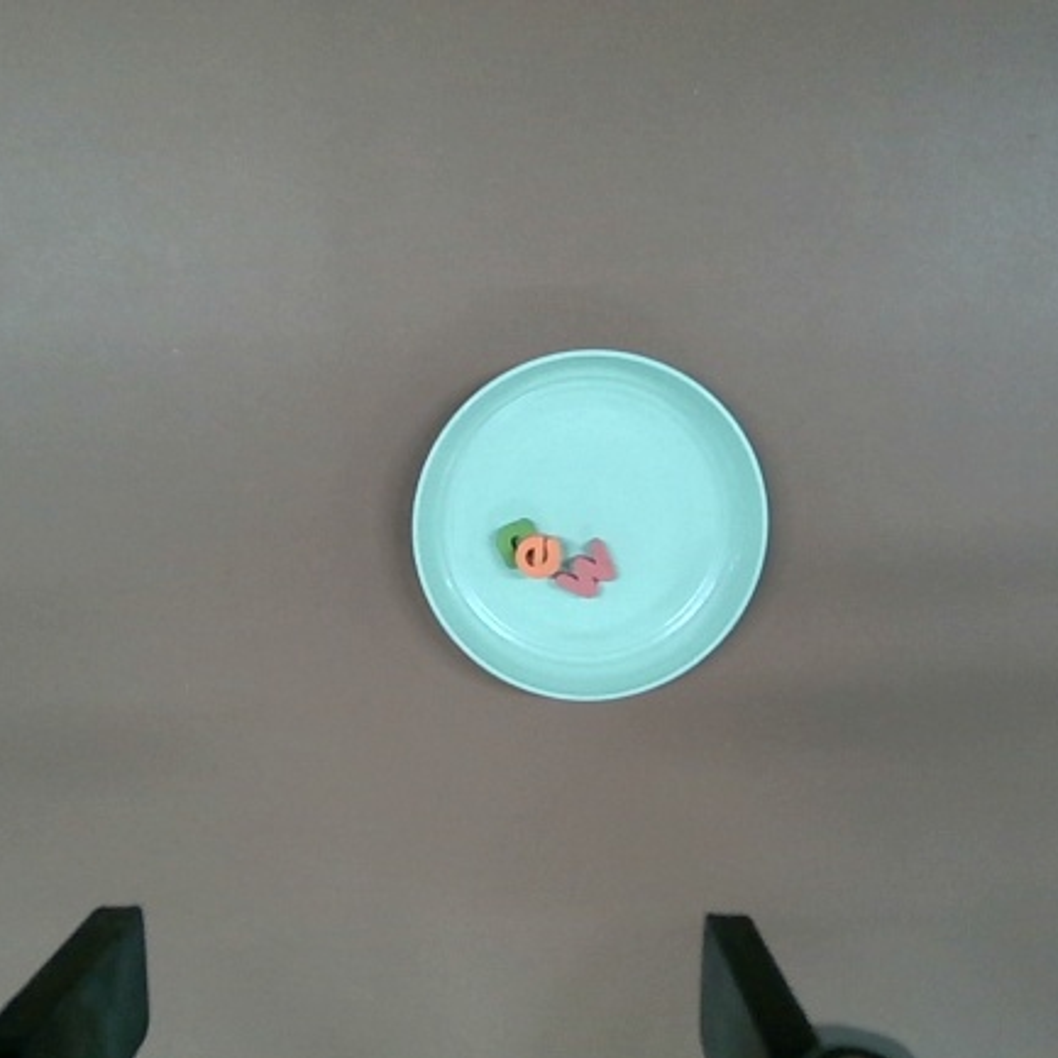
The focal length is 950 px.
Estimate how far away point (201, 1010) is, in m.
0.634
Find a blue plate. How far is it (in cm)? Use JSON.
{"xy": [604, 445], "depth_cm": 53.4}
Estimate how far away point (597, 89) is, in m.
0.497
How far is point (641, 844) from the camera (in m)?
0.597
